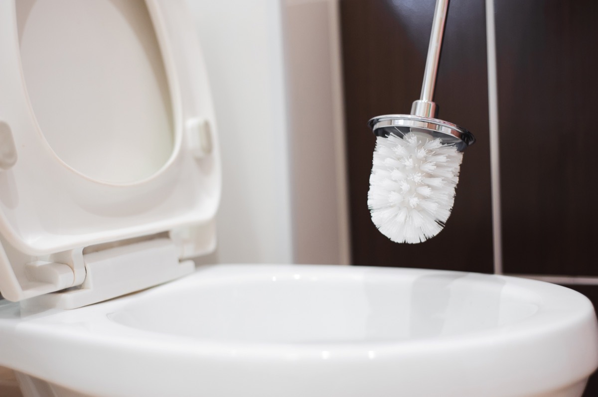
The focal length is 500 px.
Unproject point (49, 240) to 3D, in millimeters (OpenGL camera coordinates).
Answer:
(-209, -35, -423)

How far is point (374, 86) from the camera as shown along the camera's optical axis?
2.53 ft

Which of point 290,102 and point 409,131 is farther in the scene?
point 290,102

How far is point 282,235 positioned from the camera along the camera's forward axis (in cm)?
69

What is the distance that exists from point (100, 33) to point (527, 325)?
49 centimetres

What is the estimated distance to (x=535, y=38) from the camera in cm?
66

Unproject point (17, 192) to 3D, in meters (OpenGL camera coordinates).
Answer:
(-0.23, 0.00, -0.40)

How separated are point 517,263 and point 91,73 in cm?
58

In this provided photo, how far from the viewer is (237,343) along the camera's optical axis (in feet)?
0.97

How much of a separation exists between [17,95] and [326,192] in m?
0.47

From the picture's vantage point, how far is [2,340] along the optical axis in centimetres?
39

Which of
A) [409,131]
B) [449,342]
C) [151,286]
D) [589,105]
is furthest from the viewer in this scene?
[589,105]

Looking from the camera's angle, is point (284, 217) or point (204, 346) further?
point (284, 217)

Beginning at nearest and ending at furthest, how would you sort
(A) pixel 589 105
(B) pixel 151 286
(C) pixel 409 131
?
(C) pixel 409 131 < (B) pixel 151 286 < (A) pixel 589 105

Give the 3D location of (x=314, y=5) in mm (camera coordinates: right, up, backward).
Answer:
(23, 294, -765)

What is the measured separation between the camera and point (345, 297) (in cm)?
49

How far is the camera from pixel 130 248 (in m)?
0.50

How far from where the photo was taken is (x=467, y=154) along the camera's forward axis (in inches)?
27.8

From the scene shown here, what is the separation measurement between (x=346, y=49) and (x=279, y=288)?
1.44 feet

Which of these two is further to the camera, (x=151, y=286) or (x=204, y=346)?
(x=151, y=286)

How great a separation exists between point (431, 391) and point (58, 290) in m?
0.32

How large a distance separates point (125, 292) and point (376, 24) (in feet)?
1.75

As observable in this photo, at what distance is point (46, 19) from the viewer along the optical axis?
0.48 metres
